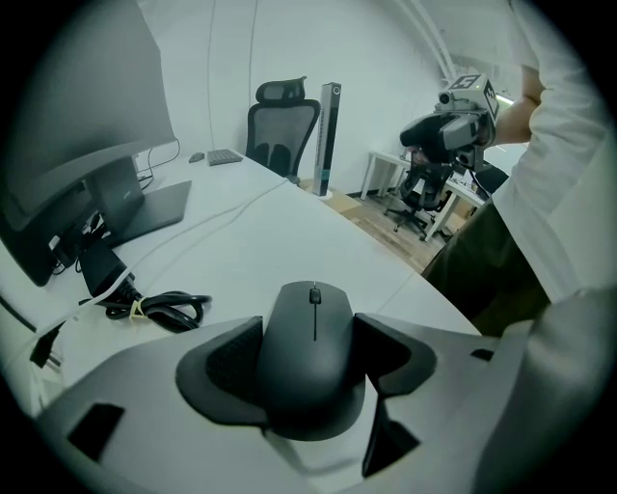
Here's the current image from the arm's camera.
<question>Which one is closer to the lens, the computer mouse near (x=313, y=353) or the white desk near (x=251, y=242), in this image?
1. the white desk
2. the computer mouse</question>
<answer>2.</answer>
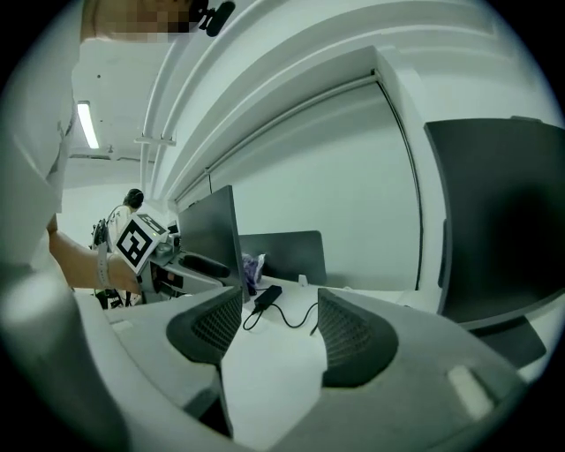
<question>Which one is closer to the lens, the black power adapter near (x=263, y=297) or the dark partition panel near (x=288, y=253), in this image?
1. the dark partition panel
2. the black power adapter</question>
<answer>2.</answer>
